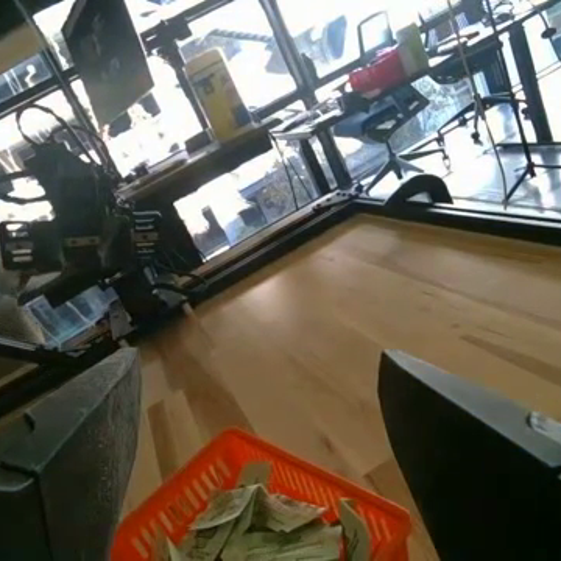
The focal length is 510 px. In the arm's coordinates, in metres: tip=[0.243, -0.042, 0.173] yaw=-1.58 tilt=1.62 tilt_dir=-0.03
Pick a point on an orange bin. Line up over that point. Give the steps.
Orange bin: at (170, 508)
Going straight down, the gripper lands: below the image
Gap right in the image ~ -0.119 m
Gap up in the image ~ 0.161 m
Image right, in the arm's axes = (cos(yaw), sin(yaw)) = (cos(-1.58), sin(-1.58)) = (-0.009, -1.000)
Image up, in the arm's axes = (-sin(yaw), cos(yaw)) = (1.000, -0.009)
Move = gap right * image right + gap up * image up = -0.119 * (-0.009, -1.000) + 0.161 * (1.000, -0.009) = (0.162, 0.118) m
New position = tip + move = (0.243, -0.042) + (0.162, 0.118) = (0.405, 0.076) m
Length of the move = sqrt(0.162**2 + 0.118**2) = 0.200 m
Lined up before moving (within 0.02 m)? 0.200 >= 0.02, so no
